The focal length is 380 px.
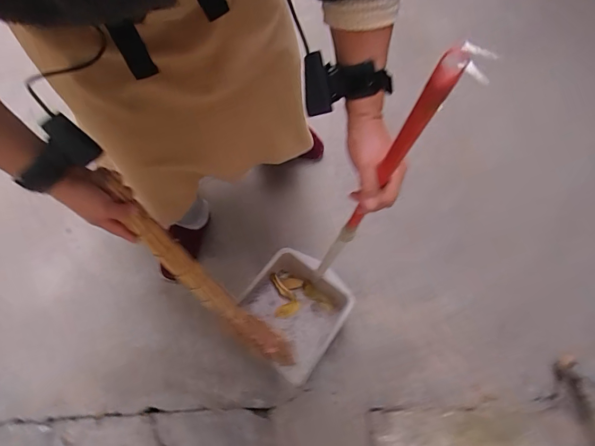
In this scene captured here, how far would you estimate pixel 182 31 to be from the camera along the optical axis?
55.8 cm

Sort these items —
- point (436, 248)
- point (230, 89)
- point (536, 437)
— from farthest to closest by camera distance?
point (436, 248)
point (536, 437)
point (230, 89)

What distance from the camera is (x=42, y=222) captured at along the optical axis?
40.70 inches

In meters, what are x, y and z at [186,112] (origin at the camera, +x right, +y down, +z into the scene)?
(-0.204, -0.202, 0.683)

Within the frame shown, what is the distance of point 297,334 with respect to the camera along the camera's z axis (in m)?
0.992

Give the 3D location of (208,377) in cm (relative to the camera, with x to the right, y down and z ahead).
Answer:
(-21.8, 37.6, 91.8)

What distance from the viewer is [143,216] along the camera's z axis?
542 mm

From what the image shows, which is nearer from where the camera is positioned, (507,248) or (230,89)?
(230,89)

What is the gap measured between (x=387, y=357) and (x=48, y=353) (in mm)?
857

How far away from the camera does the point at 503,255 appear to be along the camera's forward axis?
4.987 feet

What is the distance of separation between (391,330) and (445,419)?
0.734 feet

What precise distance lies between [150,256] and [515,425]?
96.5 cm

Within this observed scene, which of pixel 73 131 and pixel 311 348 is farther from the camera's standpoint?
pixel 311 348

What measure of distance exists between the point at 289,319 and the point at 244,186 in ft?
1.344

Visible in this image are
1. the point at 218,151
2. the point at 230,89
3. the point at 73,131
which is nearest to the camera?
the point at 73,131

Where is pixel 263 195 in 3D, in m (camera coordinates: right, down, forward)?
(-0.105, -0.083, 1.141)

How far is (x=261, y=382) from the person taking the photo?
950 mm

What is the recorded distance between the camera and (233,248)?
3.517 ft

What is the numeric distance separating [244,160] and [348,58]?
48.0 cm

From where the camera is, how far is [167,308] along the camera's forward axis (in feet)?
3.160

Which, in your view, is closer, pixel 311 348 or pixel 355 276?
pixel 311 348

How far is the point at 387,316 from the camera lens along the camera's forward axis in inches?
40.81

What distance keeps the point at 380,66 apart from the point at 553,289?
1294 millimetres
